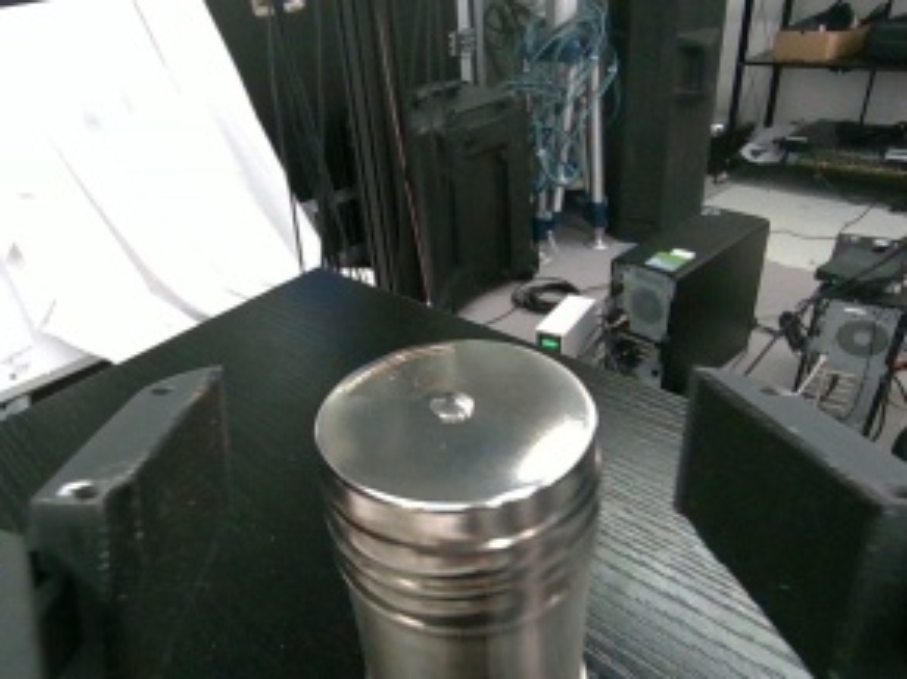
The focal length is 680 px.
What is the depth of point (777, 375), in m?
1.689
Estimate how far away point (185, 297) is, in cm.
181.3
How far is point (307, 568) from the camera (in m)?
0.181
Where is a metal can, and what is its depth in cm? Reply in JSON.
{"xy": [456, 540], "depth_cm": 8.7}
